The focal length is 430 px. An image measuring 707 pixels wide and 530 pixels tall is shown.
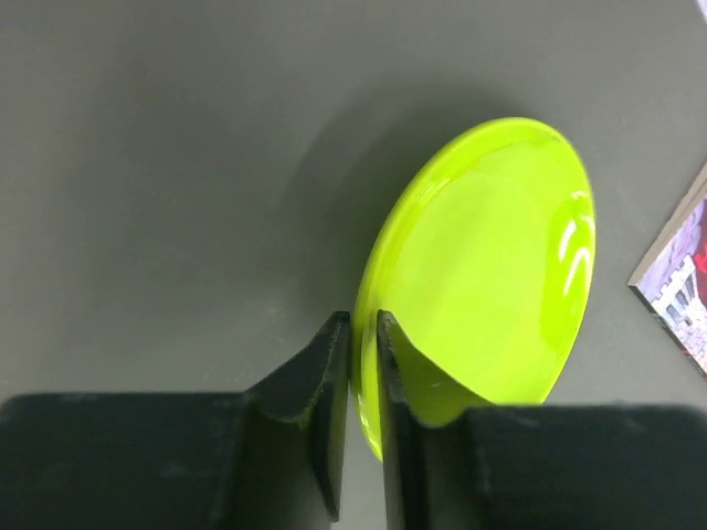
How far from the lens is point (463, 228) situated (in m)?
0.179

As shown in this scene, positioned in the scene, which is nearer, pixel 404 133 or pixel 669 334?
pixel 404 133

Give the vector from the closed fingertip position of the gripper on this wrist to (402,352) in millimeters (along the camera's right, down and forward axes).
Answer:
(9, 2, -46)

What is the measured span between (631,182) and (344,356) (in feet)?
0.642

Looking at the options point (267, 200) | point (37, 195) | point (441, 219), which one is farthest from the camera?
point (441, 219)

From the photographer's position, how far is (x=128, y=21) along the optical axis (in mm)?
120

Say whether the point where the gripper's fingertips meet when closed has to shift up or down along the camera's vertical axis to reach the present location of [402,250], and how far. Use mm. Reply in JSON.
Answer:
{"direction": "up", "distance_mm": 25}

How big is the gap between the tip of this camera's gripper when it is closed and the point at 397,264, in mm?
27

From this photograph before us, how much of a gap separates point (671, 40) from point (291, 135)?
20.2 cm

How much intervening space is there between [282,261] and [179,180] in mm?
44

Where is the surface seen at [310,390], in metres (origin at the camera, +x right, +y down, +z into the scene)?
(-0.009, 0.023, 0.081)

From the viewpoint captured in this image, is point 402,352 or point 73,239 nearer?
point 402,352

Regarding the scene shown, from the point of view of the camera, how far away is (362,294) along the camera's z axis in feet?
0.478

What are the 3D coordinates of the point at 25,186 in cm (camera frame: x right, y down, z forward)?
(-9.4, -2.2, 12.0)

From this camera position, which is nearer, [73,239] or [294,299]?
[73,239]

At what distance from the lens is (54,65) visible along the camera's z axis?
0.116m

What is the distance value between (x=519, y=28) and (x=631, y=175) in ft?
0.355

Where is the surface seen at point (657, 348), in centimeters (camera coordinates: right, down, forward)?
(20.2, 5.6, 28.9)

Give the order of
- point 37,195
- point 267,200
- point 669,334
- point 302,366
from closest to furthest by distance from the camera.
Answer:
point 302,366
point 37,195
point 267,200
point 669,334

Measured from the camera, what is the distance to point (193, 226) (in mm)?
142

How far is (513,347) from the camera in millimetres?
215

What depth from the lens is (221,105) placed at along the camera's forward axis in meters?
0.136

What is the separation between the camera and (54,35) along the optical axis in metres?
0.114

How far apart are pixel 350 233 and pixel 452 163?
46mm

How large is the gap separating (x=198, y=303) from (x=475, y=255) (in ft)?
0.374

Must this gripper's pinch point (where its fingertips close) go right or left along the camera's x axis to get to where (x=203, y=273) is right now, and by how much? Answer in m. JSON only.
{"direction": "left", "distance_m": 0.054}

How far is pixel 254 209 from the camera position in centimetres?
14.9
